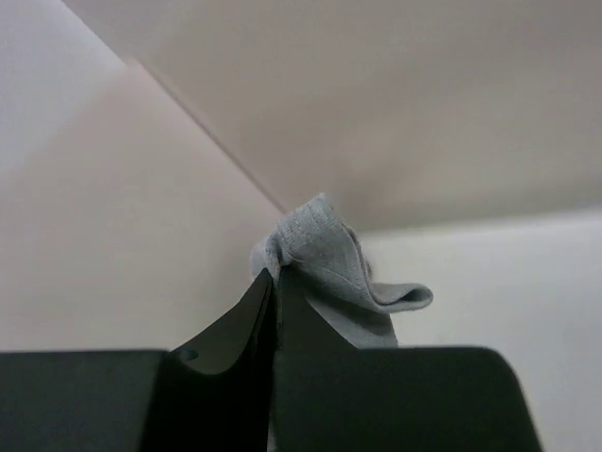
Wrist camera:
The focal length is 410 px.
**Question:** Camera-wise, the spot at pixel (445, 27) or the spot at pixel (439, 166), which is closer?
(A) the spot at pixel (445, 27)
(B) the spot at pixel (439, 166)
**Answer:** (A)

**Question:** Camera-wise, the spot at pixel (396, 76) or the spot at pixel (464, 394), which is closer?
(A) the spot at pixel (464, 394)
(B) the spot at pixel (396, 76)
**Answer:** (A)

**Question:** Camera-wise, the spot at pixel (278, 27) or the spot at pixel (460, 2), which is closer?
(A) the spot at pixel (460, 2)
(B) the spot at pixel (278, 27)
**Answer:** (A)

